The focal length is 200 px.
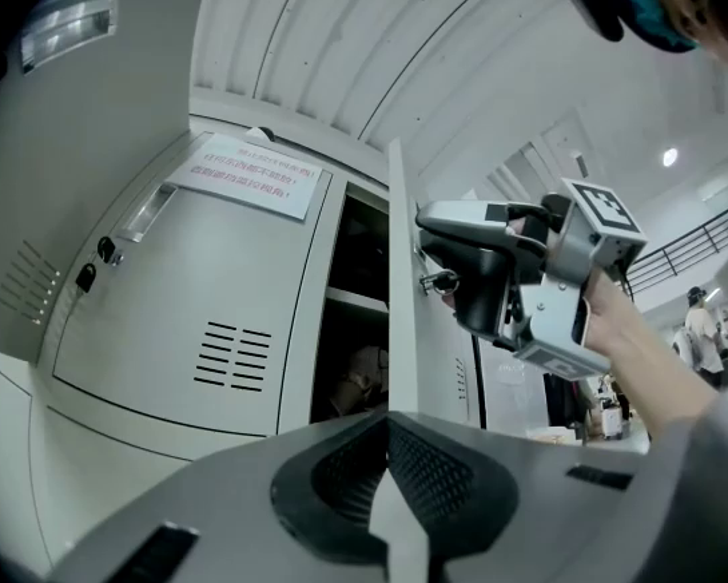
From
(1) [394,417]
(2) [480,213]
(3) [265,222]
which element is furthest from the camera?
(3) [265,222]

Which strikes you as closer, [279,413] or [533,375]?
[279,413]

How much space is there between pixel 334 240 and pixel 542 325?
274 millimetres

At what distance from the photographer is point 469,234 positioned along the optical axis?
0.146 m

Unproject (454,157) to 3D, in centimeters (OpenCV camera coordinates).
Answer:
(53.3, -83.6, 105.2)

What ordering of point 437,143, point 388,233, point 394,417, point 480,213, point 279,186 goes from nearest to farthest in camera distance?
point 394,417, point 480,213, point 279,186, point 388,233, point 437,143

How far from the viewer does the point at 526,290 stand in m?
0.111

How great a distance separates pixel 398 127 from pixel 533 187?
418.9 centimetres

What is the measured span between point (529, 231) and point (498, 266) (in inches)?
1.54

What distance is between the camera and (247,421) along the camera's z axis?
0.156 m

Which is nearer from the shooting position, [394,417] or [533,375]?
[394,417]

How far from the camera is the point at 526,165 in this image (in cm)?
305.5

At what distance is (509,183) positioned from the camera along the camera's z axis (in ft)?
10.508

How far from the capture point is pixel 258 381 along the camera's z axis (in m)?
0.178

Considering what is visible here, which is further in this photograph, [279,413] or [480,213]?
[279,413]

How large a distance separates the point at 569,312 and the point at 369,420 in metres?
0.138

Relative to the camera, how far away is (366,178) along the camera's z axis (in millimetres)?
1273

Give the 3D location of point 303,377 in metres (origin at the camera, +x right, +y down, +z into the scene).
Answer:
(-0.065, 0.090, 0.200)

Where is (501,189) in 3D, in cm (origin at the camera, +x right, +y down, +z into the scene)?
(268.4, -211.7, 331.6)

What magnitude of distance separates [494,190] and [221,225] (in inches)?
182.51

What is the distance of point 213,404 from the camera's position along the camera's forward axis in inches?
5.89

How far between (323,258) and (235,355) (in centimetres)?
16.2

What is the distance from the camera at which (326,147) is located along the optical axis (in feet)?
3.630
